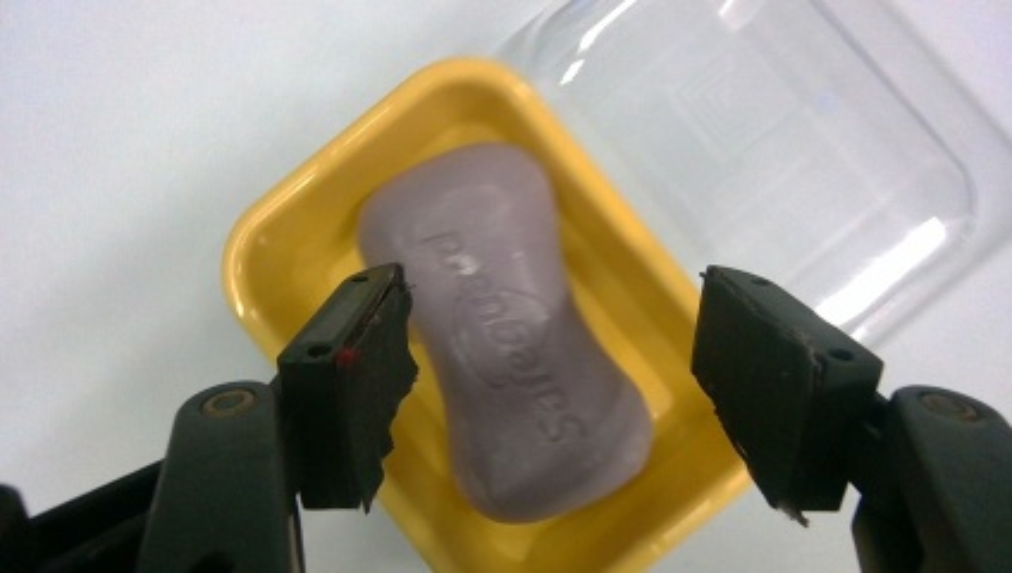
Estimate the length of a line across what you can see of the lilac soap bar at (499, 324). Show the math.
Real size ≈ 9.3 cm
Edge pixels: (428, 160), (579, 508)
Apparent size = √((579 − 428)² + (508 − 160)²) = 379 px
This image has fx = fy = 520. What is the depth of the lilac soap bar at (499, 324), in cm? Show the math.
Distance from the camera = focal length × real size / apparent size = 520 × 9.3 / 379 = 12.8 cm
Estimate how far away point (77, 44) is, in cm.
16.9
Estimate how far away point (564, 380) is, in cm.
12.3
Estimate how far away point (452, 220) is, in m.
0.111
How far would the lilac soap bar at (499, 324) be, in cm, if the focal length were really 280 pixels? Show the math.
Distance from the camera = focal length × real size / apparent size = 280 × 9.3 / 379 = 6.9 cm
